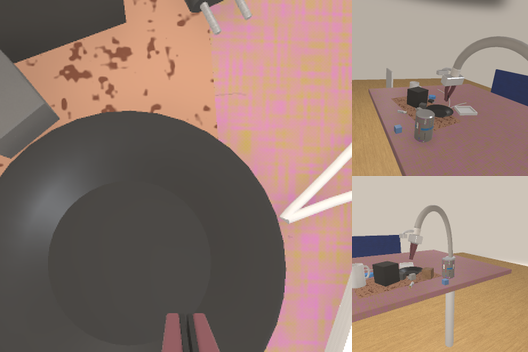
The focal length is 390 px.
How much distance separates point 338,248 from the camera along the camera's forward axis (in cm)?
22.2

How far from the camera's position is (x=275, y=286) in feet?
0.65

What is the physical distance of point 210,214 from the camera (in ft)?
0.69

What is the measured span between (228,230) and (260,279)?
0.096ft

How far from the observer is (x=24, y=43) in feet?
0.66

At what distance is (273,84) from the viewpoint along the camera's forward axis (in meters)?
0.23

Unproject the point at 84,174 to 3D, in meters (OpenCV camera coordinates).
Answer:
(-0.050, -0.001, 0.206)

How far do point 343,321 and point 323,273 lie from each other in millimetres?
26

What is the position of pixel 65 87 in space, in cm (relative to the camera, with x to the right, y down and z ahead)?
(-6.3, -5.0, 21.8)

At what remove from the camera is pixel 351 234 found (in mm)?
223

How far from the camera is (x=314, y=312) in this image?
219mm

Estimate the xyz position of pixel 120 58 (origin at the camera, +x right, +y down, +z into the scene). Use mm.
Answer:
(-32, -67, 222)

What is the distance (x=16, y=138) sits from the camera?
0.19 meters

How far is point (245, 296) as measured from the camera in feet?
0.66
